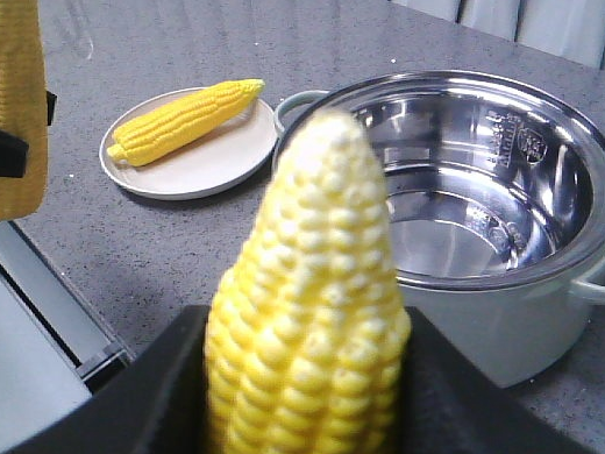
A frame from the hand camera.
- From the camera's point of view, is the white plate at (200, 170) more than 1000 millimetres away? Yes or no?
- No.
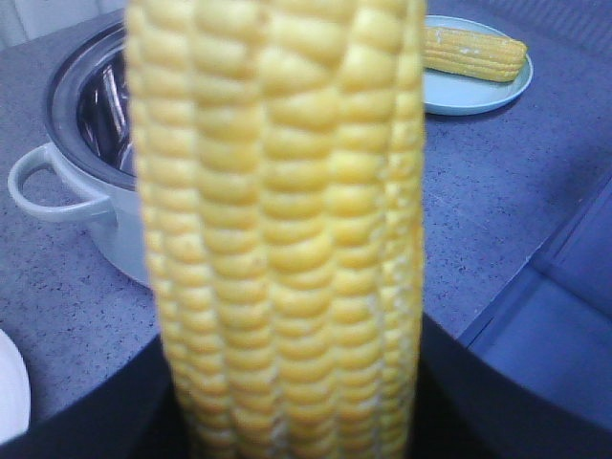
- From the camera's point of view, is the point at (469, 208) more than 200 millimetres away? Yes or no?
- Yes.
